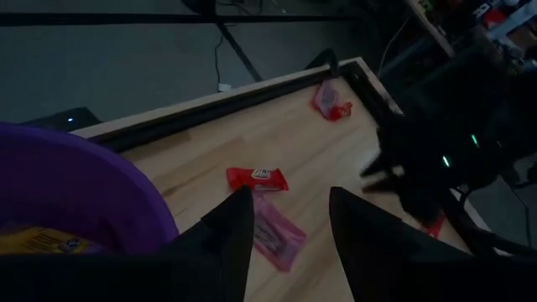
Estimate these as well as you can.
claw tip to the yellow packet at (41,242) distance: 20 cm
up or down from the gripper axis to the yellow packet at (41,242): down
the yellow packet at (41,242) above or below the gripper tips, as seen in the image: below
